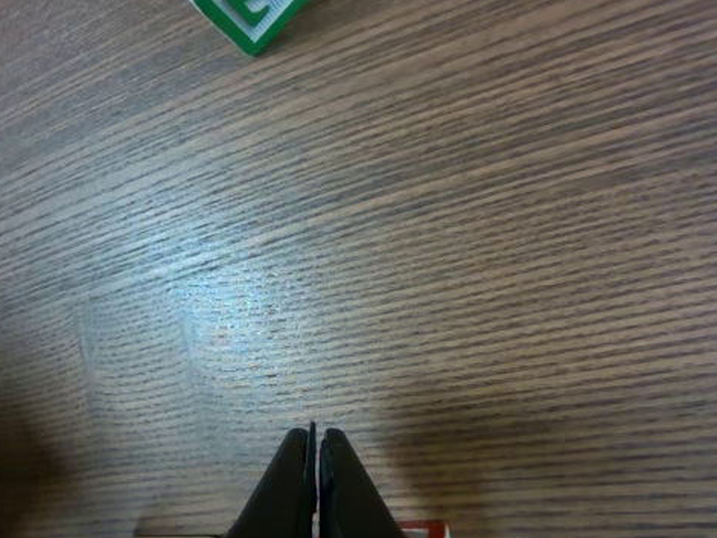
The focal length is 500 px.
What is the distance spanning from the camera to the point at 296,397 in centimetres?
12.5

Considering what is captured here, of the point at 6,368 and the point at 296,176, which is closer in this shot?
the point at 296,176

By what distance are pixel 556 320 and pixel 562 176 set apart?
0.103 ft

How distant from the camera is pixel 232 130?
0.130 metres

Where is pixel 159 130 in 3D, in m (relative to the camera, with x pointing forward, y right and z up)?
(0.135, -0.057, 0.039)

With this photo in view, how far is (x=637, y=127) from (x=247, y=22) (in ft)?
0.294

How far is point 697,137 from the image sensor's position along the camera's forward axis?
10.5 cm

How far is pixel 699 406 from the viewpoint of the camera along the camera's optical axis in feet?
0.342

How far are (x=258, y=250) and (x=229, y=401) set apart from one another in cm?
4.1

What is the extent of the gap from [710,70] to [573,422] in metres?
0.077

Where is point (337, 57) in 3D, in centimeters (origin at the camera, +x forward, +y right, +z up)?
(12.3, -0.6, 5.3)

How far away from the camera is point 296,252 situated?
125 mm

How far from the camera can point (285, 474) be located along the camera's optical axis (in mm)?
71

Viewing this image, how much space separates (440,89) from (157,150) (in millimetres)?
79

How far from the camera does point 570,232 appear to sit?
0.361 ft

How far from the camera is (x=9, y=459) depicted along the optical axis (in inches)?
5.86

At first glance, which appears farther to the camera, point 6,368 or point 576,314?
point 6,368

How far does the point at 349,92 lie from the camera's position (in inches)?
4.80

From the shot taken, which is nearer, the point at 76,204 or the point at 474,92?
the point at 474,92

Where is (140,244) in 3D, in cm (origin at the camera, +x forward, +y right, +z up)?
(13.7, -6.3, 0.7)

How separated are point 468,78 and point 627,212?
45mm
